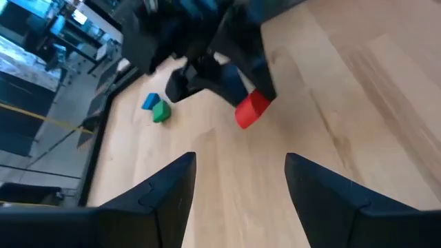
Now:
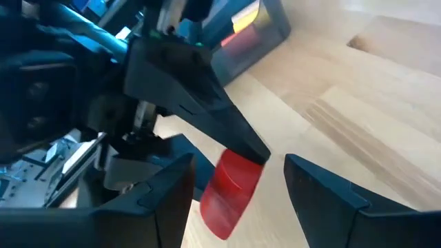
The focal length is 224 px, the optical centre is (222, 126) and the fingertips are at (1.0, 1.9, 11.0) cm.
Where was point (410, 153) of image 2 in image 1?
[423, 110]
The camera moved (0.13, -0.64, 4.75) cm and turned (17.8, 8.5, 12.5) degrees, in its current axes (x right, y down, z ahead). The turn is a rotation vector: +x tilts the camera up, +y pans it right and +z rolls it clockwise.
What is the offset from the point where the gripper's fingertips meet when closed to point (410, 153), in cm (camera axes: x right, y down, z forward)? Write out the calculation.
Same point in image 1: (423, 110)
Lens distortion: small
Without the rotation = (423, 110) rotated by (-17.8, -8.5, -12.5) degrees = (370, 142)
Disparity in x = 370 - 410 = -40 px
Pixels from centre = 370 - 222 = 148 px
Depth = (focal length * move right - pixels from centre * move ahead) / disparity = (224 * 0.13 - 148 * 4.75) / (-40) = (29.12 - 703) / (-40) = -673.88 / (-40) = 16.8 cm
Right of the camera ~ 14.3 cm
Down from the camera ~ 2.1 cm
From the fingertips = (right, down, depth) - fingertips = (14.3, 2.1, 16.8) - (1.0, 1.9, 11.0) = (13.3, 0.2, 5.8) cm
Would closing now pinch that exact spot? no
